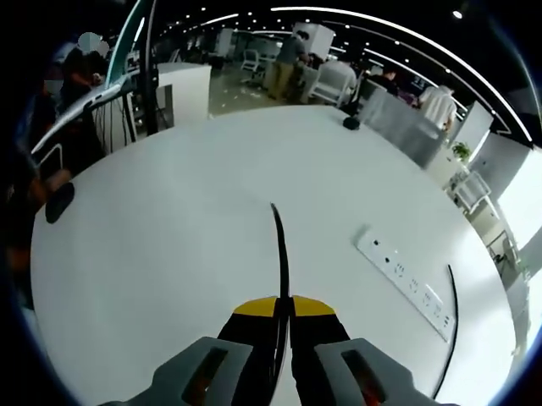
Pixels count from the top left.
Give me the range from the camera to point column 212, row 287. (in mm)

170

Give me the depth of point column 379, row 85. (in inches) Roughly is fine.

60

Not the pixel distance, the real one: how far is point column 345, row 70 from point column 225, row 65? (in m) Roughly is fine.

3.35

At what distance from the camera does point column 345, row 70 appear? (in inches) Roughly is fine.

69

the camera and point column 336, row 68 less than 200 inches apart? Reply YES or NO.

YES.

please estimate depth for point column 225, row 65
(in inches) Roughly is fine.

133

